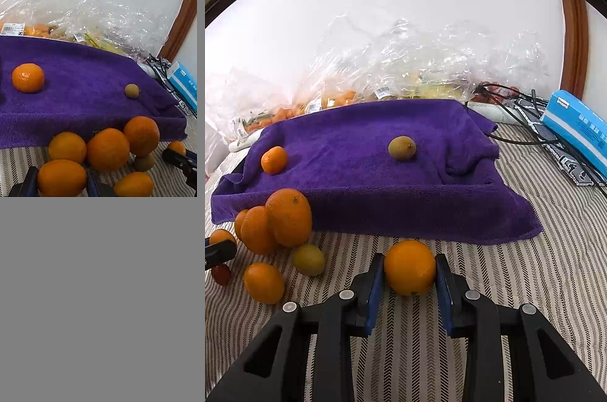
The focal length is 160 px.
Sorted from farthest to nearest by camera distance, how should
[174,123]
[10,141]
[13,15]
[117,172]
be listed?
[13,15] > [174,123] > [117,172] > [10,141]

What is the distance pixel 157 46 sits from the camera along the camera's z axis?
690 millimetres

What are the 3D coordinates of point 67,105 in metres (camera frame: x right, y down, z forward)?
(-0.040, 0.008, 0.201)

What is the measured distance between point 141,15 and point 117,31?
15.0cm

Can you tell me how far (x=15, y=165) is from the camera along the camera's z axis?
0.116 m

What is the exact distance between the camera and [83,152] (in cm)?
13.2

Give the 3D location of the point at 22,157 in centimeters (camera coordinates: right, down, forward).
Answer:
(-6.9, 5.3, 12.5)

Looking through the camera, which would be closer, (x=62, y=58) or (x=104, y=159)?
(x=104, y=159)

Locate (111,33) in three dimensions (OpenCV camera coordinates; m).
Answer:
(0.042, -0.175, 0.397)

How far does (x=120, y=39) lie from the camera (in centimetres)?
39.4

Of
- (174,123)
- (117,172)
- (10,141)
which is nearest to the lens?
(10,141)

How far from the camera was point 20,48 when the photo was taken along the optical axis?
25.0 centimetres

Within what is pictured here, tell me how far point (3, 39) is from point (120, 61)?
259mm

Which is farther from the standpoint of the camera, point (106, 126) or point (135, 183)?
point (106, 126)

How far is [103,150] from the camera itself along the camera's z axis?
5.21 inches

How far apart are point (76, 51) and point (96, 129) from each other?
0.210m

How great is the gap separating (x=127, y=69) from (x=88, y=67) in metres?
0.104

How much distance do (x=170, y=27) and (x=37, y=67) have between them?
69.4cm

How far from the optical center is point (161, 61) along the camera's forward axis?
482 mm

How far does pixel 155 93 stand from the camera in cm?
31.5

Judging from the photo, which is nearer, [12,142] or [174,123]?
[12,142]

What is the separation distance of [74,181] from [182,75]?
1.434 ft

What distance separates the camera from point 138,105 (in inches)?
11.12
